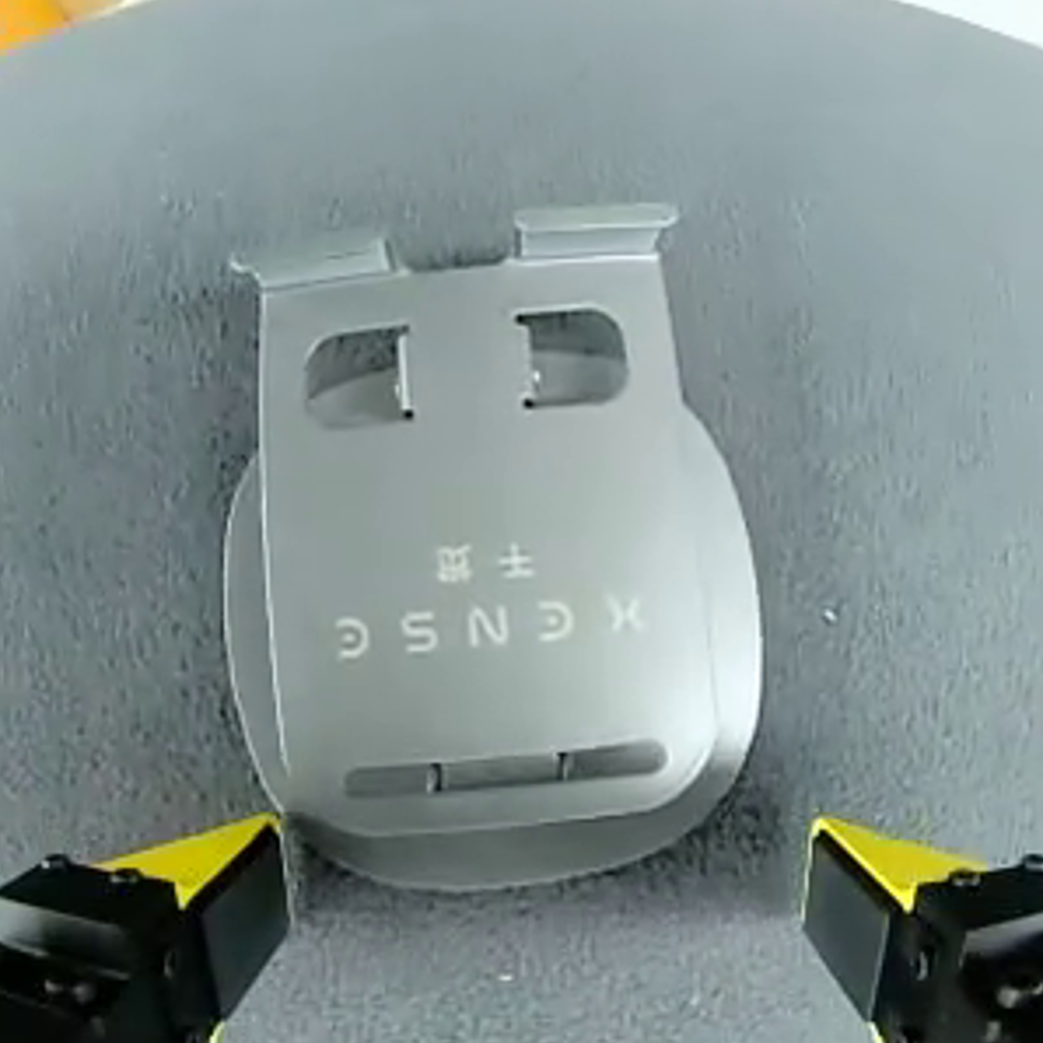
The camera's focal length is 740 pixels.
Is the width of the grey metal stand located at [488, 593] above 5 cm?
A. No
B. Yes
B
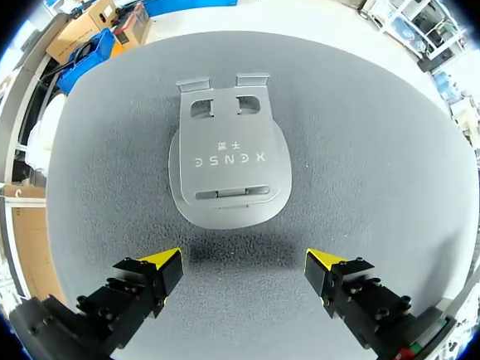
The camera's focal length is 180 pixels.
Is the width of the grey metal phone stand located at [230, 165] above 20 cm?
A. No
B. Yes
A
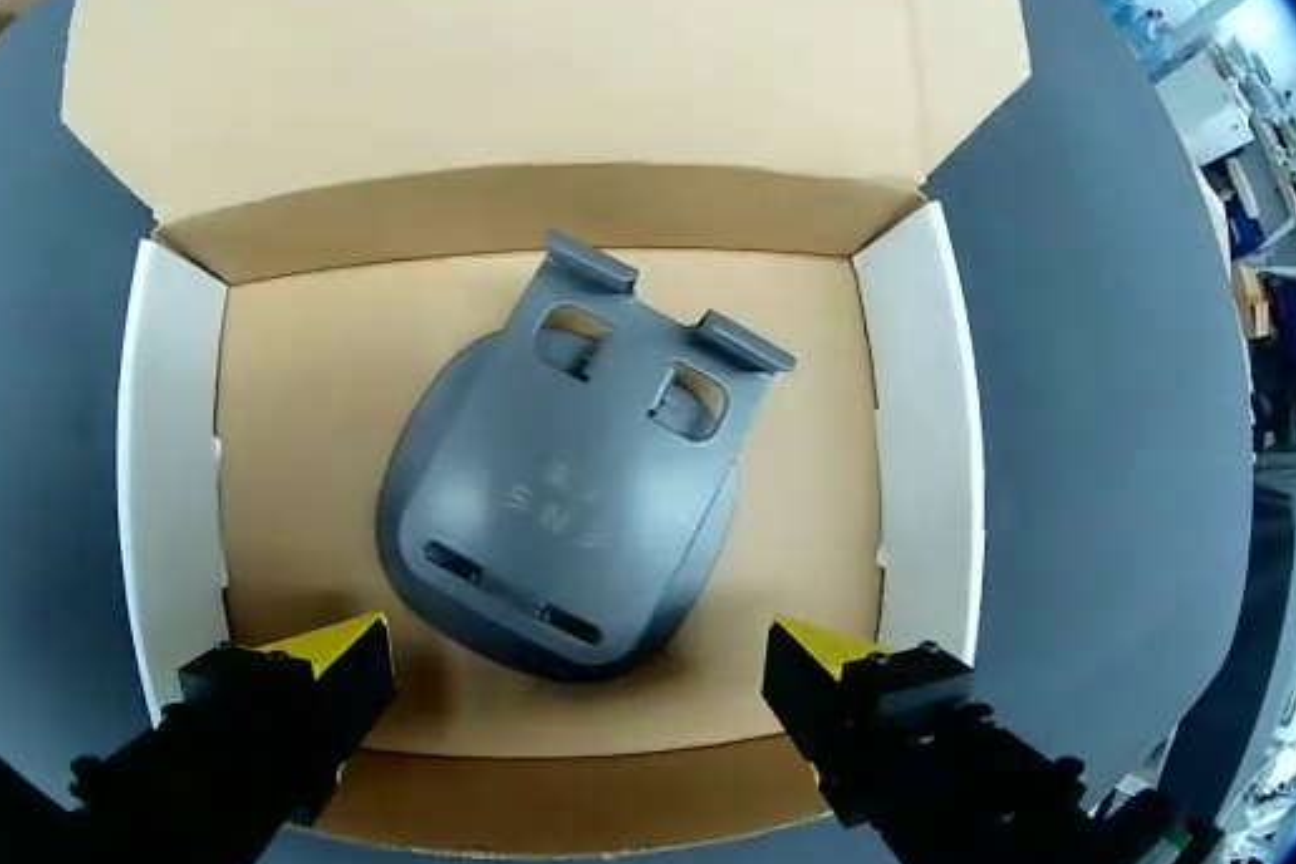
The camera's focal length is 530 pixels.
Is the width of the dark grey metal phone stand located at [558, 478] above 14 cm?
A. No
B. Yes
A
